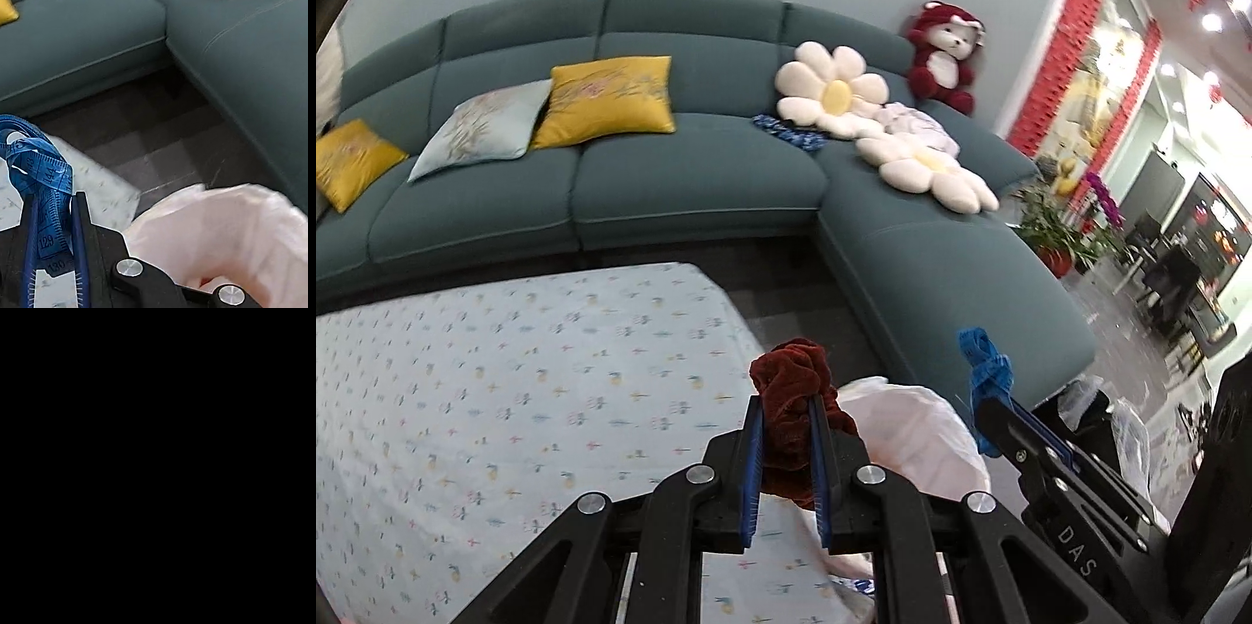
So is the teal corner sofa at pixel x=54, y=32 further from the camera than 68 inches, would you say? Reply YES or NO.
NO
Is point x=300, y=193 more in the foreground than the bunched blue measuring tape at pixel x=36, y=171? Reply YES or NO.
NO
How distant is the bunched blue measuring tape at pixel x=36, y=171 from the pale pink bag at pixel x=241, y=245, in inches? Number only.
14.7
